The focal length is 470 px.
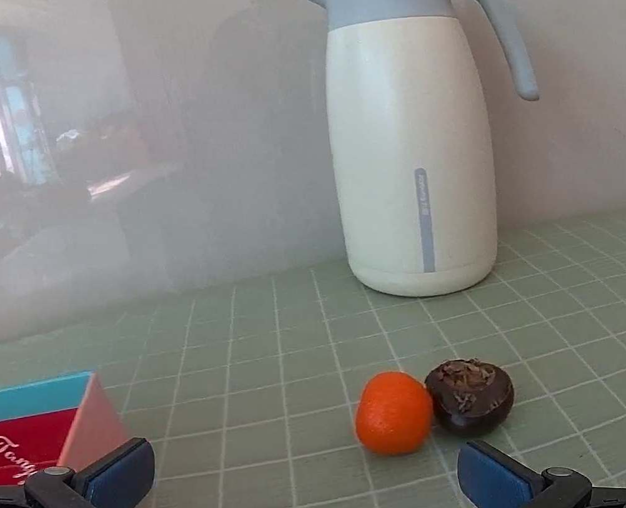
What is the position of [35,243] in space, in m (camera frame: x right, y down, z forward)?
(-0.294, -0.021, 0.436)

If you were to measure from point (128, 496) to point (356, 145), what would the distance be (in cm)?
28.3

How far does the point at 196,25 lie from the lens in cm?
38.8

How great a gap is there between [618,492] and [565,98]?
1.511ft

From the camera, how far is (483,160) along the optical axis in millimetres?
334

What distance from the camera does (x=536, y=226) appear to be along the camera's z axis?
45.2cm

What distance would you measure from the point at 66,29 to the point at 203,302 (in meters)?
0.308

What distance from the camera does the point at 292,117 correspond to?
0.424m

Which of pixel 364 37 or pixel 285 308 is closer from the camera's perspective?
pixel 364 37

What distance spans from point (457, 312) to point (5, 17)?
1.679ft

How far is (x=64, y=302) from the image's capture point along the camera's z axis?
45.8cm

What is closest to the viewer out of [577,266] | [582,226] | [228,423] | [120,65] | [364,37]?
[228,423]

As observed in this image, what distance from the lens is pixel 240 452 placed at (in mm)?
233

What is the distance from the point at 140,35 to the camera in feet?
1.264

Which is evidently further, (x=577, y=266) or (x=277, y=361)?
(x=577, y=266)

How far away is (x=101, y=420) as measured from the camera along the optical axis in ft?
0.693

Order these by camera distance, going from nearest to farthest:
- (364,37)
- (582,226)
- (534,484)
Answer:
(534,484)
(364,37)
(582,226)

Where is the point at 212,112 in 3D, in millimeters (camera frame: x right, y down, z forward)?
(-92, -134, 416)

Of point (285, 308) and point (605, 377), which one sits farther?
point (285, 308)

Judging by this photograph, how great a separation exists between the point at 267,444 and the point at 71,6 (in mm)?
430

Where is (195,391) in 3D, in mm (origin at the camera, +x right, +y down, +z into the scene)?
(-78, 90, 293)

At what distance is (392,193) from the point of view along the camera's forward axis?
0.328 metres

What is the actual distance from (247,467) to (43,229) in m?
0.355
